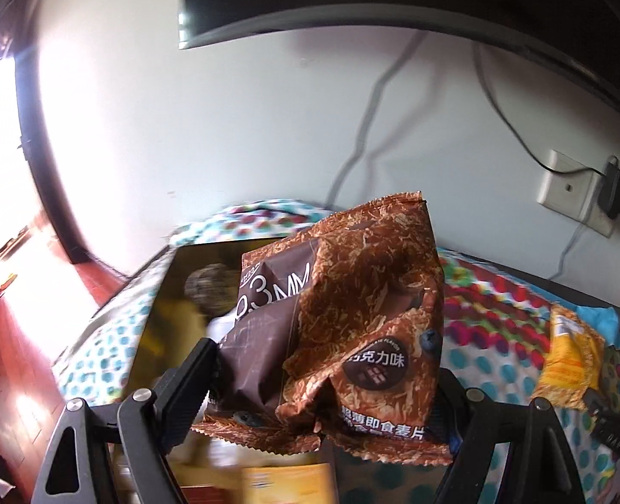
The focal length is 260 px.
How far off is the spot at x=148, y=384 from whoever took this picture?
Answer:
177 millimeters
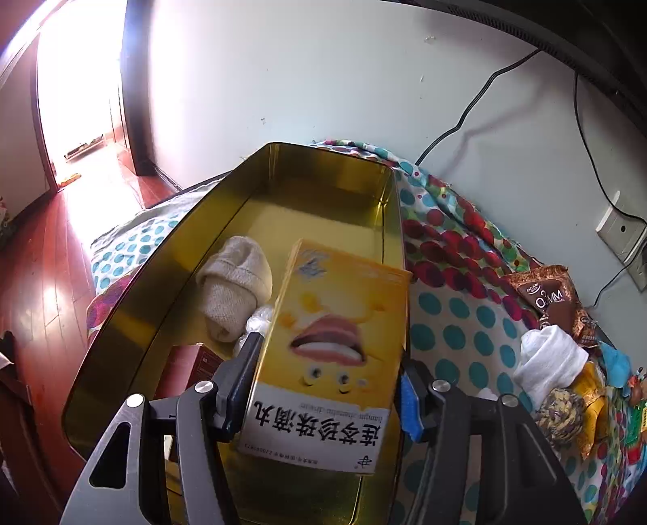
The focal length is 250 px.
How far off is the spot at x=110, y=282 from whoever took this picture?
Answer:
316 millimeters
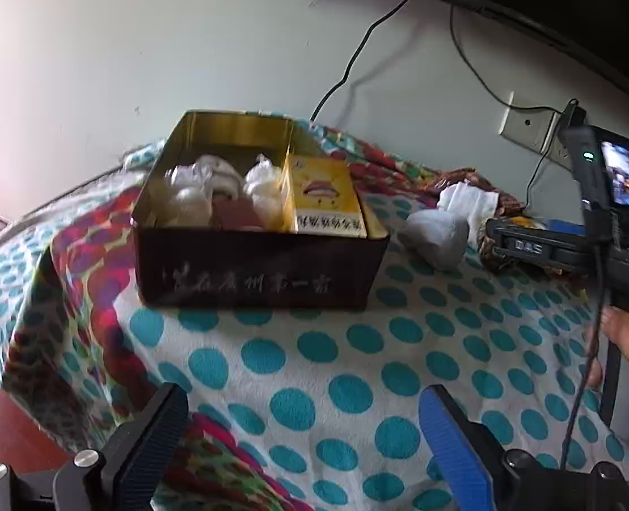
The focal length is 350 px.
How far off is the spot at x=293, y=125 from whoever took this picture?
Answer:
457 millimeters
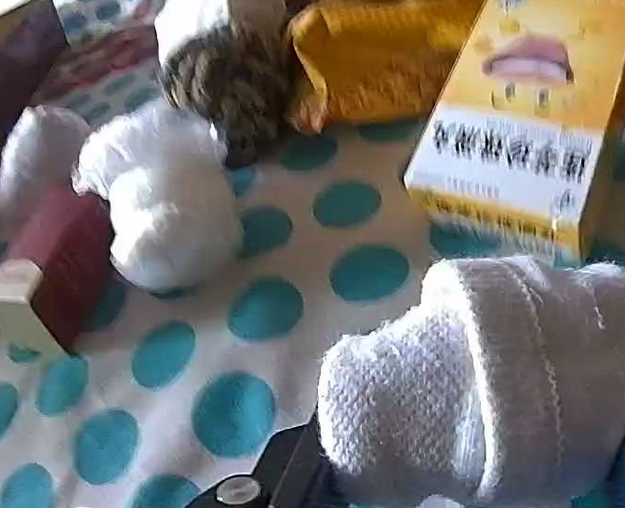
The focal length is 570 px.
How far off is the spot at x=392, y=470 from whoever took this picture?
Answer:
90 millimeters
